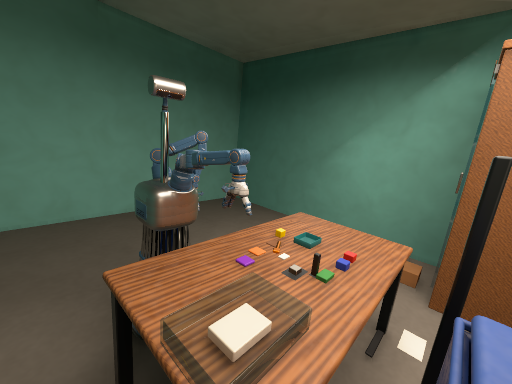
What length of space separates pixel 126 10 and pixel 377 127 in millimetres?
3814

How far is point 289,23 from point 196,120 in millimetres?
2218

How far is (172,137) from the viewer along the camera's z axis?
13.485 feet

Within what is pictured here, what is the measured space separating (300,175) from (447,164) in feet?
6.776

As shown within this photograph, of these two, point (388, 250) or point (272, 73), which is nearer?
point (388, 250)

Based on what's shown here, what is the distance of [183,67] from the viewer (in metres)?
3.979

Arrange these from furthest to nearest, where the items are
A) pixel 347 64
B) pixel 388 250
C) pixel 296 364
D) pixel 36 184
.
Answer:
pixel 347 64 > pixel 36 184 > pixel 388 250 > pixel 296 364

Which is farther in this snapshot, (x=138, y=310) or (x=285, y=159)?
(x=285, y=159)

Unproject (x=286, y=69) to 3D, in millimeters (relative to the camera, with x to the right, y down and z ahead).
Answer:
(551, -2212, 4203)

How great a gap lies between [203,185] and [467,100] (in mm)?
4218

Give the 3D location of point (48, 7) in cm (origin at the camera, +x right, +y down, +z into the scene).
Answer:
(-238.9, -212.4, 268.0)

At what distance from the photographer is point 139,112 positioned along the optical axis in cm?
362.9

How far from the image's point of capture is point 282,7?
2728 millimetres

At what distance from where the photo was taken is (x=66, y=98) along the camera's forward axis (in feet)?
9.735

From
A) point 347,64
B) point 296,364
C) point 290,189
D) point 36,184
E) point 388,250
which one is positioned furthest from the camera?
point 290,189

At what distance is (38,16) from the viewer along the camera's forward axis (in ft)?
8.658

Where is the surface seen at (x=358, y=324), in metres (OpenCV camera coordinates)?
(0.395, 0.511, 0.897)

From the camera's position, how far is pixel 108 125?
3.366 meters

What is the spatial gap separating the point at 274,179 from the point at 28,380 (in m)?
3.951

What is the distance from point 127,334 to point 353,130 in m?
3.573

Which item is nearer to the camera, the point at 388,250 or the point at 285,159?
the point at 388,250

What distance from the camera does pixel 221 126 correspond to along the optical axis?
483.3 centimetres

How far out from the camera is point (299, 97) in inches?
160.71
